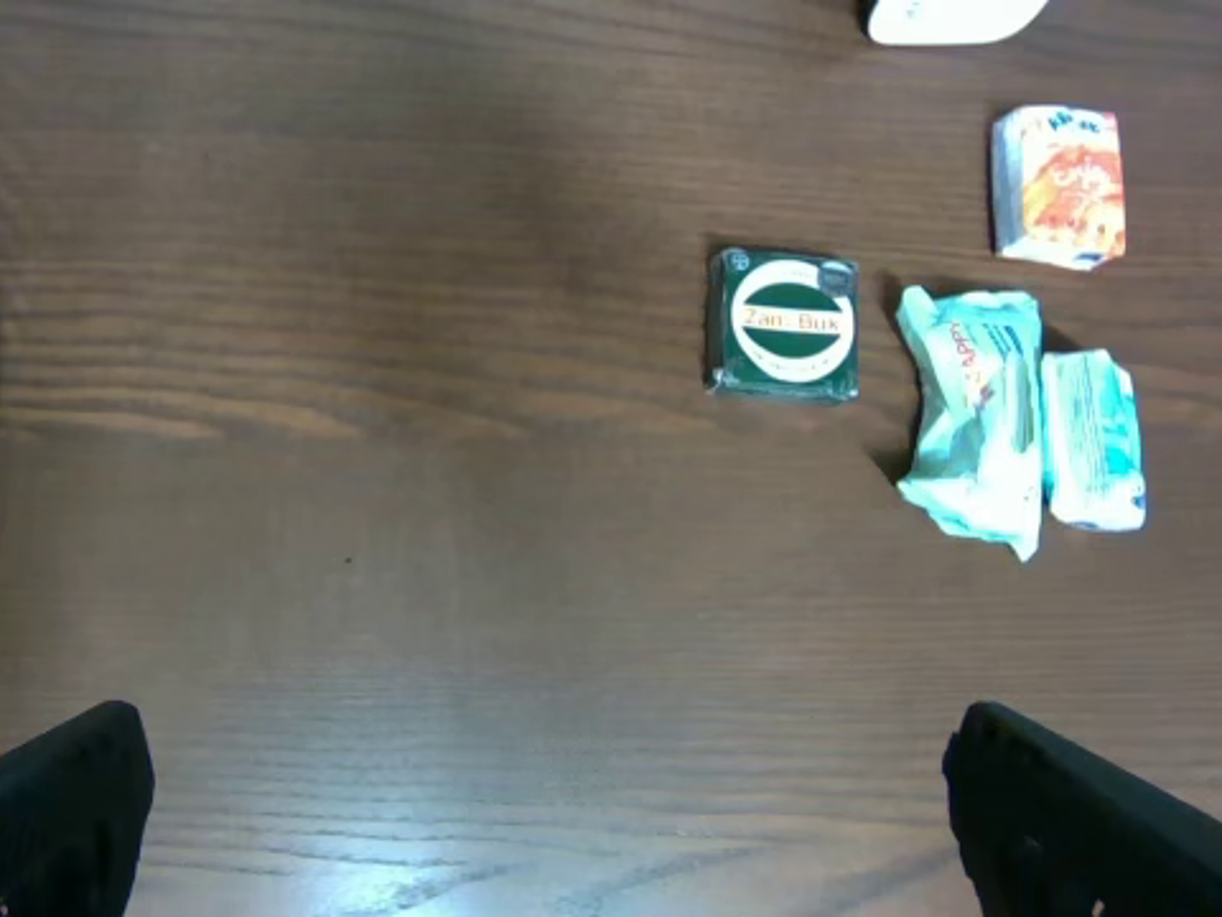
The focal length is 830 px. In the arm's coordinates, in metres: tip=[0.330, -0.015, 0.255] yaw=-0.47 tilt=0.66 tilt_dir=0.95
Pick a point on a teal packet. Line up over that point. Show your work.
Teal packet: pixel (973, 334)
Going straight down, the gripper lands at: (467, 658)
Offset right in the image: about 0.222 m
Offset up in the image: about 0.142 m
Image right, in the arm's axes = (cos(yaw), sin(yaw)) = (cos(-0.47), sin(-0.47)) = (0.892, -0.453)
Image up, in the arm's axes = (-sin(yaw), cos(yaw)) = (0.453, 0.892)
Move = offset right * image right + offset up * image up = 0.222 * (0.892, -0.453) + 0.142 * (0.453, 0.892) = (0.262, 0.026) m
Goal = tip + move = (0.330, -0.015) + (0.262, 0.026) = (0.592, 0.011) m
Length of the move = sqrt(0.262^2 + 0.026^2) = 0.263 m
Lined up before the move (within 0.02 m)? 0.263 >= 0.02, so no
